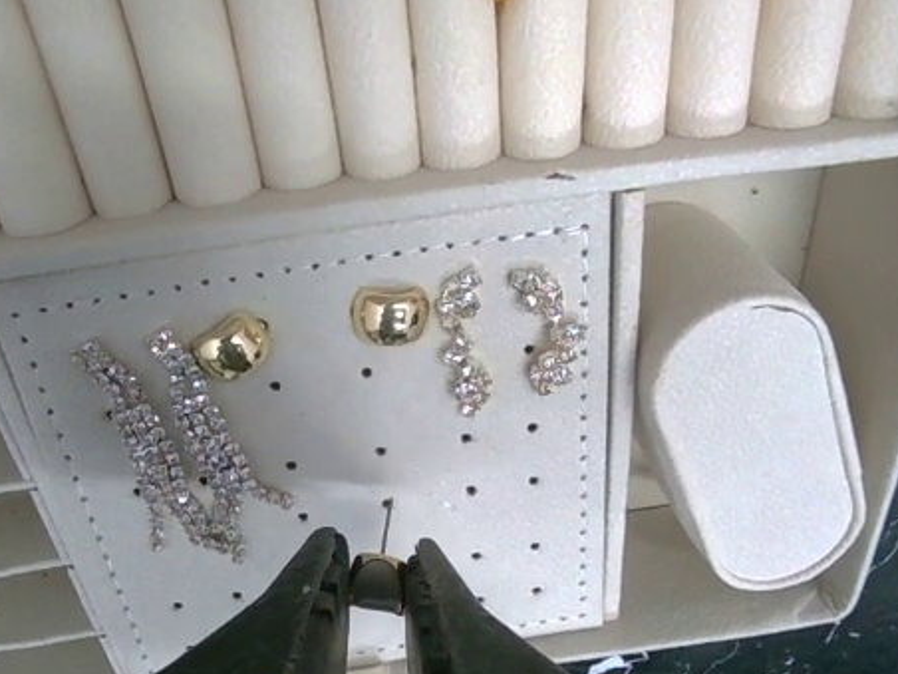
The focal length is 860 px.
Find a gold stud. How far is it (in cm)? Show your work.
Pixel: (231, 348)
Opposite edges: (204, 369), (267, 324)
Size in the image = √((267 - 204)² + (369 - 324)²) = 77 px
Actual size ≈ 1.3 cm
Depth = focal length · actual size / size in the image = 860 · 1.3 / 77 = 14.5 cm
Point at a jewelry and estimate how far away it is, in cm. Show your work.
Pixel: (535, 285)
Opposite edges: (541, 270), (565, 386)
Size in the image = √((565 - 541)² + (386 - 270)²) = 118 px
Actual size ≈ 2.1 cm
Depth = focal length · actual size / size in the image = 860 · 2.1 / 118 = 15.3 cm
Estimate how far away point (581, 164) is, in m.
0.132
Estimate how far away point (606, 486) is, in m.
0.168
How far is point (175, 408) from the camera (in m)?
0.148
